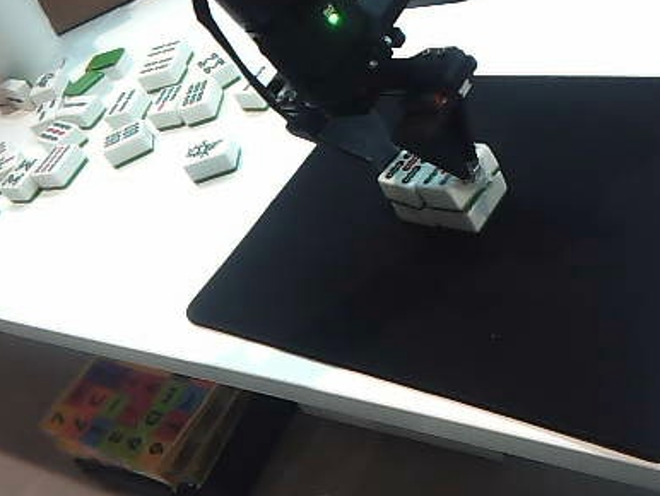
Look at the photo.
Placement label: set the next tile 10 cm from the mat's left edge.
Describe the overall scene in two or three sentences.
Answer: A black robotic arm with a small green light reaches down over a white table partly covered by a black mat. Beneath it is a small stack of white and green mahjong tiles, and more tiles are scattered on the table at the upper left. Below the table edge, a box with a colorful patterned top is visible.
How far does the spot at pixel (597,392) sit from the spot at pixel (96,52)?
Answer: about 848 millimetres
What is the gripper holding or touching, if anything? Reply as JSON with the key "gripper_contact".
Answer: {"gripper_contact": "a mahjong tile in a small stack"}
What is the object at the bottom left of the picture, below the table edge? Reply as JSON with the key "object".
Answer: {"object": "box-like item with a top of colorful squares bearing dark characters"}
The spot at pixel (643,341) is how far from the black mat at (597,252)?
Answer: about 73 millimetres
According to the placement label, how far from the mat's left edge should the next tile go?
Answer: 10 cm
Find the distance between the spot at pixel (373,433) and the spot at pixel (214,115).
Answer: about 809 millimetres
